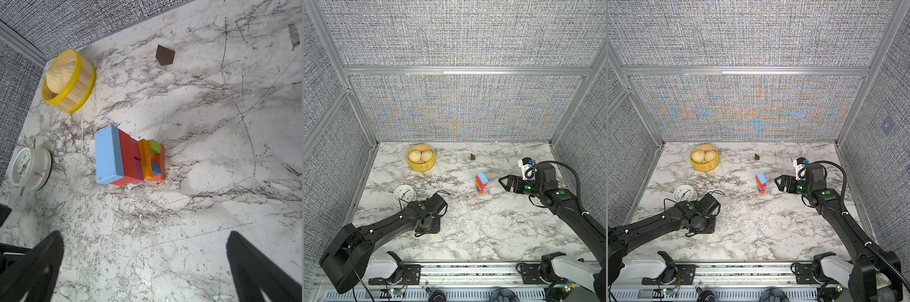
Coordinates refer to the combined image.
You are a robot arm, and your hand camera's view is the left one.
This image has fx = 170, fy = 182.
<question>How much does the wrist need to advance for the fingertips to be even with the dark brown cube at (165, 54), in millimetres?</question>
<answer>334 millimetres forward.</answer>
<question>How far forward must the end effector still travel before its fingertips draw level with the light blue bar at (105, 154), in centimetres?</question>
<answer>About 10.6 centimetres along the axis.</answer>
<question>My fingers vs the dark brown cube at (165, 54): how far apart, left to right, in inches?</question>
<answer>Something like 1.8 inches to the right.</answer>
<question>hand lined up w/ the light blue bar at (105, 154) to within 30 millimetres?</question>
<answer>no</answer>
